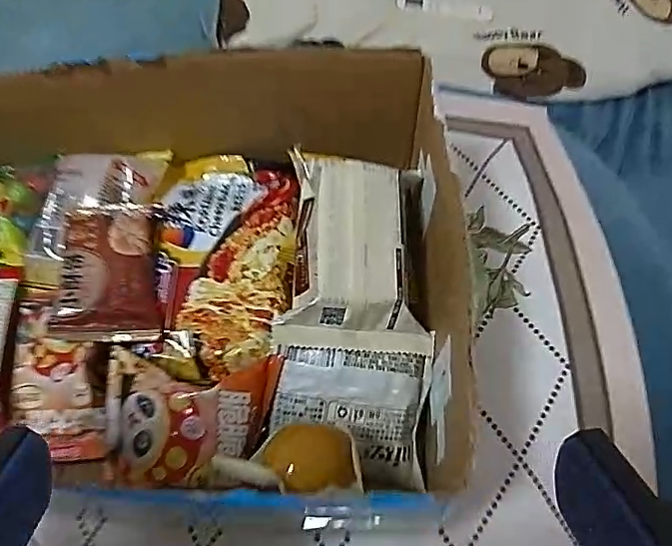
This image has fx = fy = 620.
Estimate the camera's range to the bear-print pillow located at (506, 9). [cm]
104.6 centimeters
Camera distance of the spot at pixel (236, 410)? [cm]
30.6 centimeters
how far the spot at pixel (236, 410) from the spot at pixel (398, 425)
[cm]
8.6 centimeters
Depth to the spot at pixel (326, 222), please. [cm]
34.0 centimeters
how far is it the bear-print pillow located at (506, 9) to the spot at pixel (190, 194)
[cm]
88.0 centimeters
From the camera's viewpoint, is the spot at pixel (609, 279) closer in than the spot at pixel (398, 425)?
no
